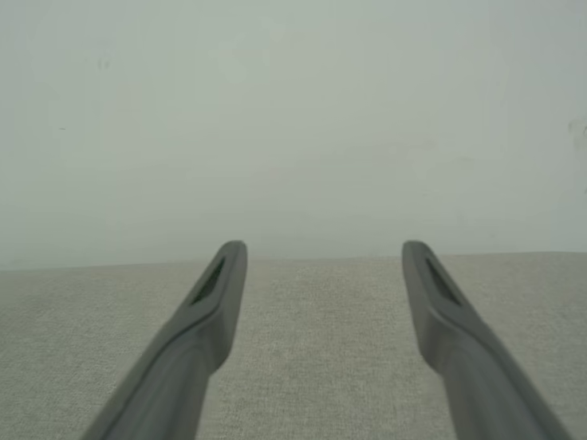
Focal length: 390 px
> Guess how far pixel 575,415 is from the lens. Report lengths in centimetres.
23.0 cm.
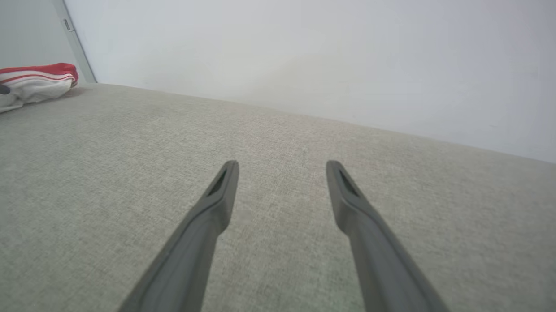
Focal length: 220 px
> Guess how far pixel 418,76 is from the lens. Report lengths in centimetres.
39.4 cm.
